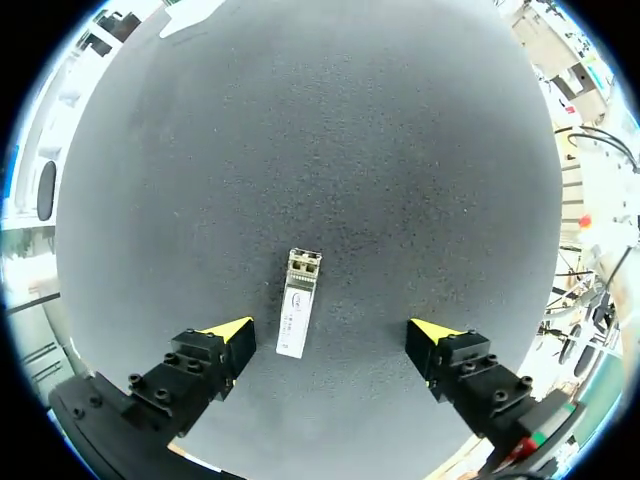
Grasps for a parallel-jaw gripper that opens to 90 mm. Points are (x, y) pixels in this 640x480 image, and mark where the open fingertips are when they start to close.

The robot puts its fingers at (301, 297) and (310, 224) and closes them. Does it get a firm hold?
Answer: No

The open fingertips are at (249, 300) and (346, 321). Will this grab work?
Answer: Yes

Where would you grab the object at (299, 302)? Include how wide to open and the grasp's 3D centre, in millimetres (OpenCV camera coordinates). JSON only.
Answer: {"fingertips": [[262, 298], [334, 314]], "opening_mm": 36, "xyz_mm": [-16, 30, 98]}

